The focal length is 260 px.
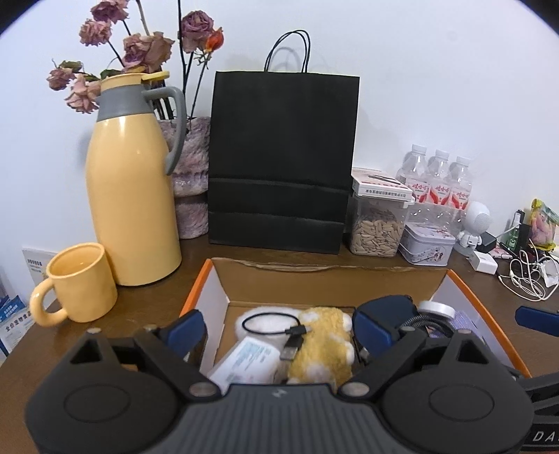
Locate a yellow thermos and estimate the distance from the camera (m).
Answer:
(133, 199), 0.304 m

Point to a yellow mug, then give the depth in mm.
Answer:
[80,283], 250 mm

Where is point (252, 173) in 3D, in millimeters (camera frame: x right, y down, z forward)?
(-50, -137, 440)

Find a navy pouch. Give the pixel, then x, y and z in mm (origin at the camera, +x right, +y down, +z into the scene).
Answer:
[388,309], at (106, 57, 236)

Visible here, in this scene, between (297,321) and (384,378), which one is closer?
(384,378)

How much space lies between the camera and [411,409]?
0.157ft

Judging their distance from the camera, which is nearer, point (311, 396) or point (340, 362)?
point (311, 396)

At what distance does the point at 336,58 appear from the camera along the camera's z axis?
1.366ft

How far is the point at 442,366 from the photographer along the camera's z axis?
63 mm

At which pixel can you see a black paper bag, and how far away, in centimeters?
(283,161), 42.6 centimeters

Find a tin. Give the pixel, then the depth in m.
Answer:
(426, 244), 0.445 m

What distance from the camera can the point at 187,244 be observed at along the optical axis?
48.6cm

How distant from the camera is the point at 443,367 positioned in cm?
6.1

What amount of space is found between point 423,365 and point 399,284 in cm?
26.0

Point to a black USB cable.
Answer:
(273,323)

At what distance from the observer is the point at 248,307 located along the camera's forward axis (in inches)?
12.98

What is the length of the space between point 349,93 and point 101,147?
1.244 ft

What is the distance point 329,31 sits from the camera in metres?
0.385

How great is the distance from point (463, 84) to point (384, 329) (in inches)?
25.16

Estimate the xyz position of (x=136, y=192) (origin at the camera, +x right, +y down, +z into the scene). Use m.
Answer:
(-0.194, -0.080, 0.304)

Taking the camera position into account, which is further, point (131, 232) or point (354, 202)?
point (354, 202)

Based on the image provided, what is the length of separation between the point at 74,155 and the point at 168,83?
0.365 meters

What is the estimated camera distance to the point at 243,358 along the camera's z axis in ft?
0.607
